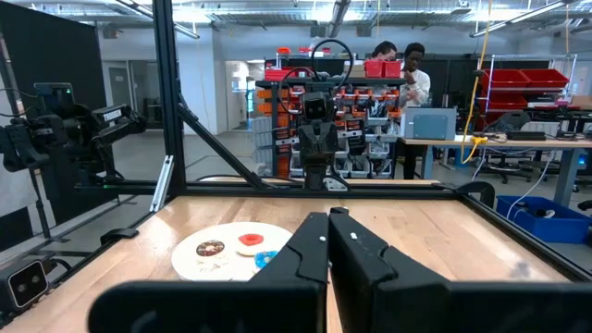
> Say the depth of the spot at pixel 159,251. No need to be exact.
50 centimetres, roughly.
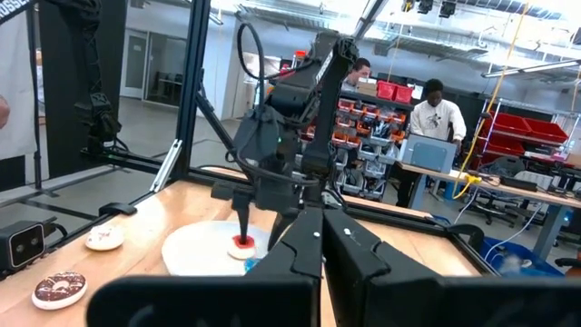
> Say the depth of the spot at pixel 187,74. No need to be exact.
72 centimetres, roughly.
